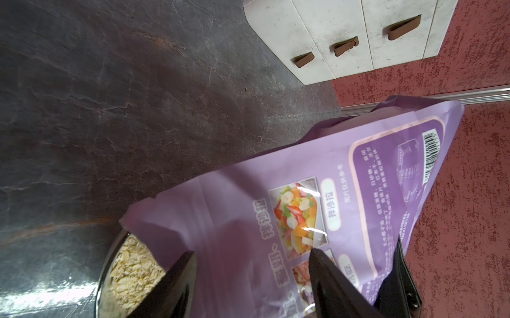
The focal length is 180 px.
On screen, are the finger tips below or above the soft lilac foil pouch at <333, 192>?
below
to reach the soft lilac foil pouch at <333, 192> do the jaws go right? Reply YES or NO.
YES
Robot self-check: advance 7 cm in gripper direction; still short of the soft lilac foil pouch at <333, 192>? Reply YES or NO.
NO
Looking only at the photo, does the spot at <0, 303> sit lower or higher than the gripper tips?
lower
